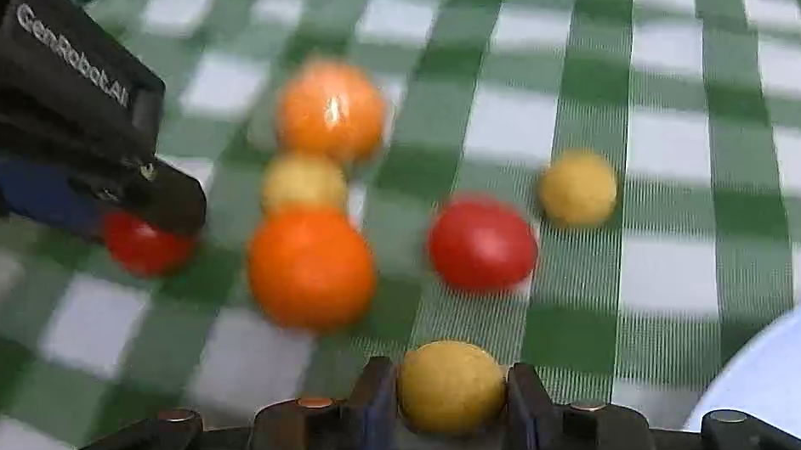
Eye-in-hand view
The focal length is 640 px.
Q: How far off is the red fruit seen at [484, 250] from whoever took this picture, in cm? Tell me briefly.
A: Its depth is about 18.7cm.
Q: Depth check: which is nearer the camera, the small yellow fruit seen at [295, 181] or the yellow ball seen at [451, 387]? Tell me briefly.
A: The yellow ball is nearer.
Q: Before I do anything, I need to know how wide the red fruit seen at [484, 250] is. (in cm) Tell me briefly.
A: Just about 3.3cm.
